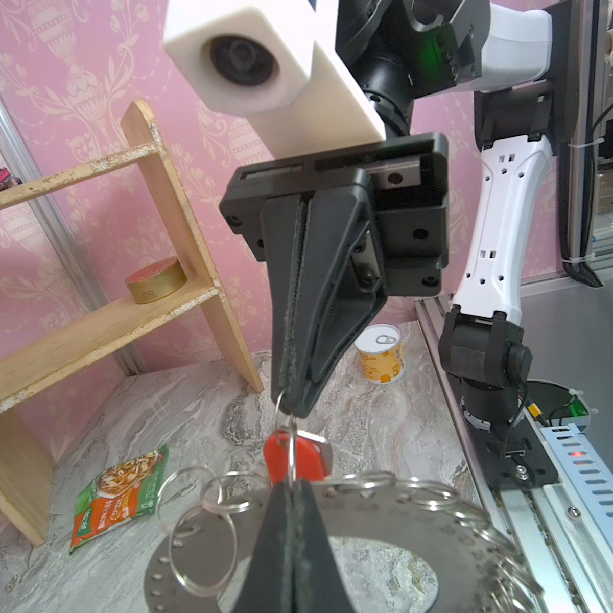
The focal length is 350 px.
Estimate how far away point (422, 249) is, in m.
0.159
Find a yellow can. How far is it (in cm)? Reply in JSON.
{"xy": [380, 355], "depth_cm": 55.1}
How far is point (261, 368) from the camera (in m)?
0.722
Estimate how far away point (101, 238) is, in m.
0.778
